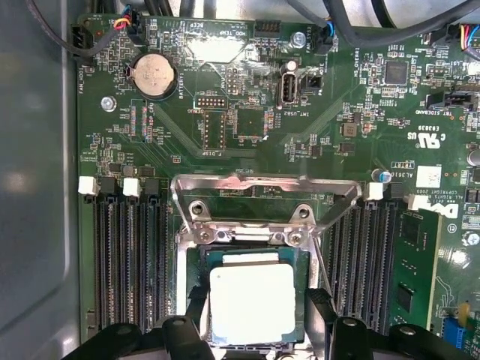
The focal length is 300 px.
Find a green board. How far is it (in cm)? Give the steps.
Pixel: (249, 136)
Endpoints: (78, 147), (466, 188)
Span in pixels = √((466 - 78)² + (188 - 147)²) = 390 px
Physical span ≈ 20.8 cm
Depth = focal length × physical span / span in pixels = 300 × 20.8 / 390 = 16.0 cm
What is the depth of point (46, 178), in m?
0.133
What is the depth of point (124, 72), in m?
0.144
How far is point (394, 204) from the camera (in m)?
0.145
